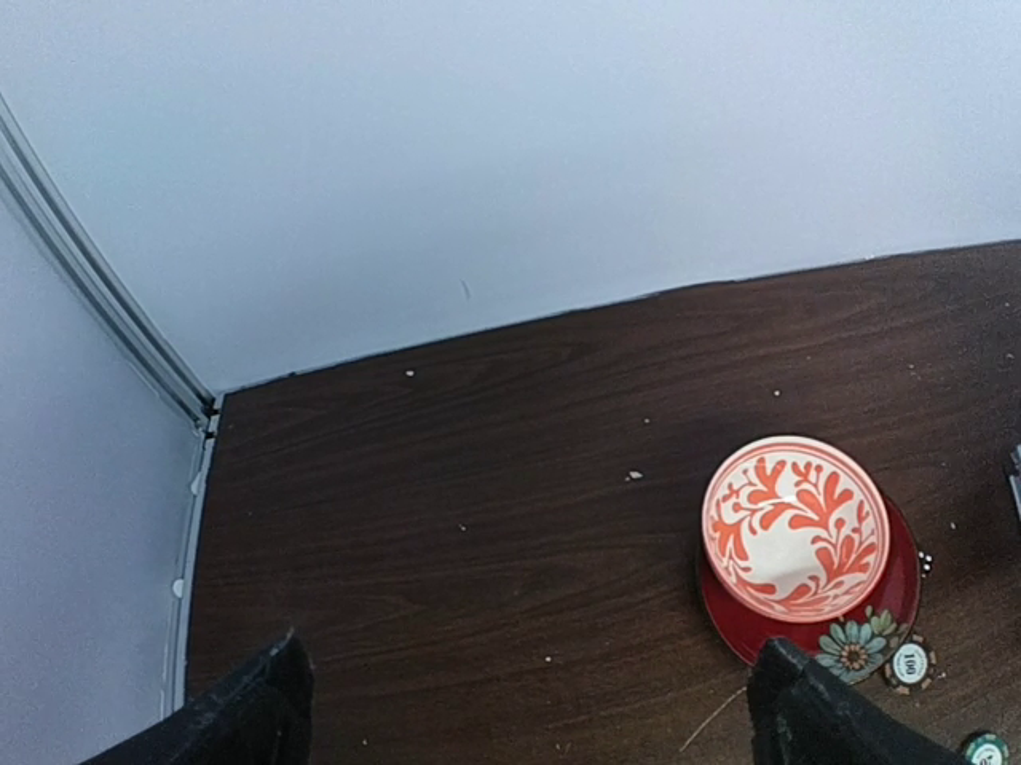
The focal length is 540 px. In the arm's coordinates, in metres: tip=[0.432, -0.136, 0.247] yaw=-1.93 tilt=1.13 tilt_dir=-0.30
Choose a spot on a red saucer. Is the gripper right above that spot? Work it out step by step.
Red saucer: pixel (852, 644)
Going straight down, the gripper lands at: (580, 741)
Offset right in the picture ≈ 0.174 m
Offset up in the picture ≈ 0.035 m
Picture right, in the arm's axes = (cos(yaw), sin(yaw)) = (cos(-1.93), sin(-1.93)) = (-0.352, -0.936)
Picture up, in the arm's axes = (-sin(yaw), cos(yaw)) = (0.936, -0.352)
Move = offset right × picture right + offset up × picture up = 0.174 × (-0.352, -0.936) + 0.035 × (0.936, -0.352) = (-0.028, -0.175) m
Target = tip + move = (0.432, -0.136) + (-0.028, -0.175) = (0.404, -0.311) m
Distance to move = √((-0.028)² + (-0.175)²) = 0.177 m
Lined up (within 0.02 m)? 0.177 ≥ 0.02, so no
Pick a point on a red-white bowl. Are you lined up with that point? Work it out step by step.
Red-white bowl: pixel (795, 525)
Going straight down, the gripper lands at: (580, 741)
Offset right in the picture ≈ 0.145 m
Offset up in the picture ≈ 0.117 m
Picture right, in the arm's axes = (cos(yaw), sin(yaw)) = (cos(-1.93), sin(-1.93)) = (-0.352, -0.936)
Picture up, in the arm's axes = (-sin(yaw), cos(yaw)) = (0.936, -0.352)
Move = offset right × picture right + offset up × picture up = 0.145 × (-0.352, -0.936) + 0.117 × (0.936, -0.352) = (0.058, -0.177) m
Target = tip + move = (0.432, -0.136) + (0.058, -0.177) = (0.490, -0.313) m
Distance to move = √(0.058² + (-0.177)²) = 0.186 m
Lined up (within 0.02 m)? 0.186 ≥ 0.02, so no
